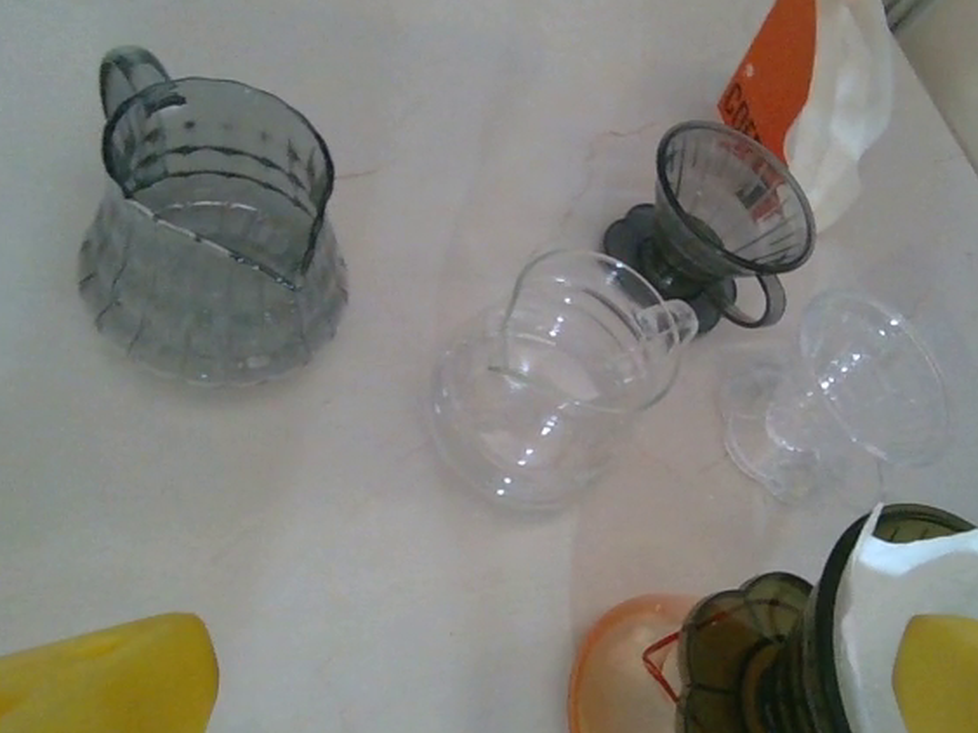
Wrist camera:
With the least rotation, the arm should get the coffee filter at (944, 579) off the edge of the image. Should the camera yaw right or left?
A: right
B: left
B
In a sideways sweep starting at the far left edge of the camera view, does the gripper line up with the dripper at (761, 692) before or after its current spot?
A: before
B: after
B
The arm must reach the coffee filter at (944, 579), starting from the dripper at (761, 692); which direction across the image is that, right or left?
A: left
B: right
B
